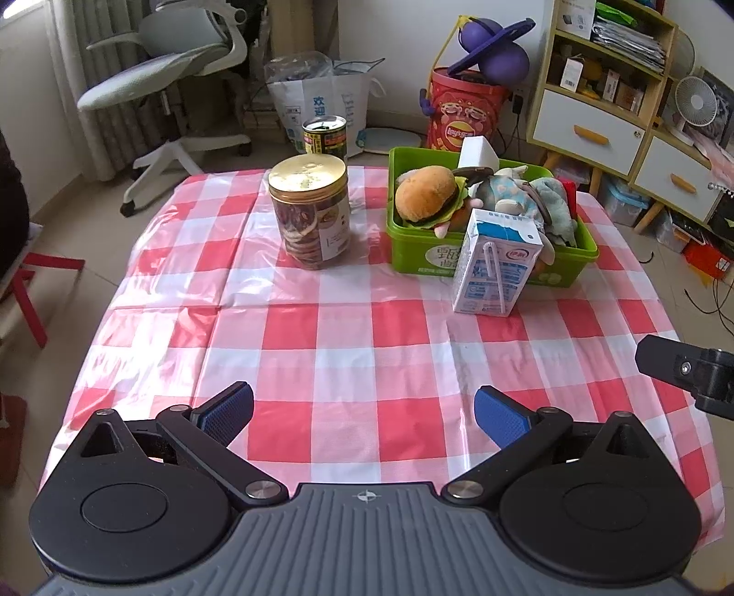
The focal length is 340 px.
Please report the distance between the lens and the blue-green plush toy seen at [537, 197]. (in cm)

32.4 centimeters.

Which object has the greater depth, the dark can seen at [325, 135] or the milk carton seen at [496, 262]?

The dark can.

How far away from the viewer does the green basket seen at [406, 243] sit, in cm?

34.9 centimeters.

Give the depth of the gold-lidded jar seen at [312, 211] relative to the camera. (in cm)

32.9 centimeters.

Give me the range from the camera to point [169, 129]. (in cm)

100.3 centimeters.

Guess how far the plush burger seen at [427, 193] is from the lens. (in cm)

30.9 centimeters.

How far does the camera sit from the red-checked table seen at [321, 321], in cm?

34.5 centimeters.

